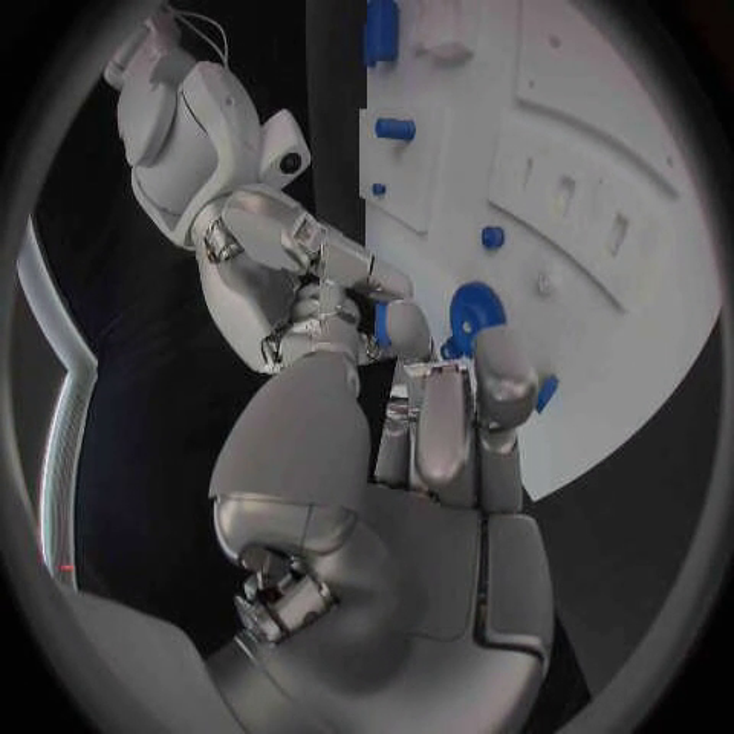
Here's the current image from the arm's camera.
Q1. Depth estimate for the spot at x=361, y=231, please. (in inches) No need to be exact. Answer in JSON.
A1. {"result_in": 13}

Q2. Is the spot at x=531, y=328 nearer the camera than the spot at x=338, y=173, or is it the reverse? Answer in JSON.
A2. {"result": "spot at x=531, y=328"}

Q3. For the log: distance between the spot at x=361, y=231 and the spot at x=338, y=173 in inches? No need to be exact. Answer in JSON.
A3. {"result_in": 5}

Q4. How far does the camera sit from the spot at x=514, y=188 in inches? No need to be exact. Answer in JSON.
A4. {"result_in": 4}

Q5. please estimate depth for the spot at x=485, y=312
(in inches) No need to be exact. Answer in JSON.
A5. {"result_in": 6}

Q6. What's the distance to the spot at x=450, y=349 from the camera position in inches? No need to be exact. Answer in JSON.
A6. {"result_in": 8}

